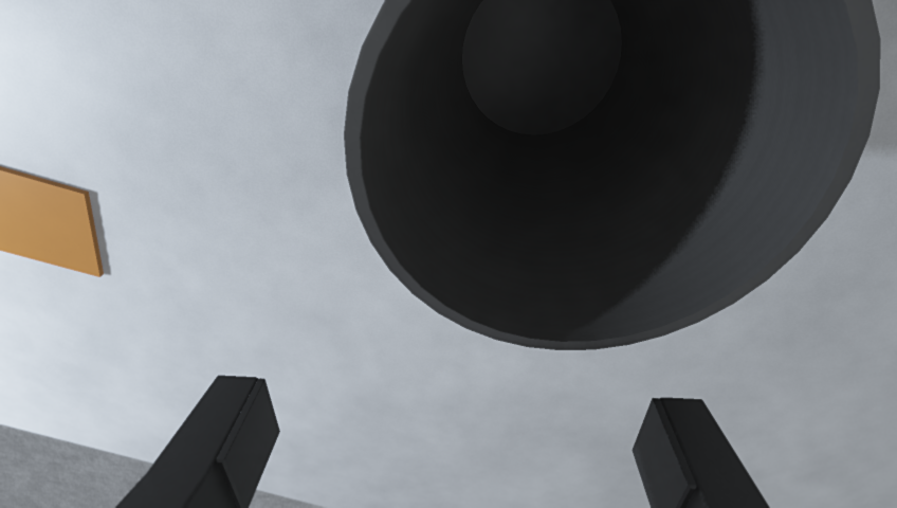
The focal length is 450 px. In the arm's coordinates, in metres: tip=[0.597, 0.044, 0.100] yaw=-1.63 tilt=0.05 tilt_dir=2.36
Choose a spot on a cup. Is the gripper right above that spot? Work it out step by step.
Cup: pixel (603, 155)
Where the gripper would land: (472, 191)
Gap right in the picture ~ 0.044 m
Gap up in the picture ~ 0.033 m
Picture right, in the arm's axes = (cos(yaw), sin(yaw)) = (cos(-1.63), sin(-1.63)) = (-0.059, -0.998)
Picture up, in the arm's axes = (-sin(yaw), cos(yaw)) = (0.998, -0.059)
Move = gap right * picture right + gap up * picture up = 0.044 * (-0.059, -0.998) + 0.033 * (0.998, -0.059) = (0.030, -0.046) m
Target = tip + move = (0.597, 0.044) + (0.030, -0.046) = (0.627, -0.002) m
Distance to move = sqrt(0.030**2 + (-0.046)**2) = 0.055 m
Lined up (within 0.02 m)? 0.055 >= 0.02, so no
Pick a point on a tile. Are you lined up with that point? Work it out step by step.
Tile: pixel (48, 222)
Where the gripper would land: (472, 191)
Gap right in the picture ~ -0.216 m
Gap up in the picture ~ -0.029 m
Picture right, in the arm's axes = (cos(yaw), sin(yaw)) = (cos(-1.63), sin(-1.63)) = (-0.059, -0.998)
Picture up, in the arm's axes = (-sin(yaw), cos(yaw)) = (0.998, -0.059)
Move = gap right * picture right + gap up * picture up = -0.216 * (-0.059, -0.998) + (-0.029) * (0.998, -0.059) = (-0.016, 0.217) m
Target = tip + move = (0.597, 0.044) + (-0.016, 0.217) = (0.581, 0.261) m
Distance to move = sqrt((-0.016)**2 + 0.217**2) = 0.218 m
Lined up (within 0.02 m)? 0.218 >= 0.02, so no
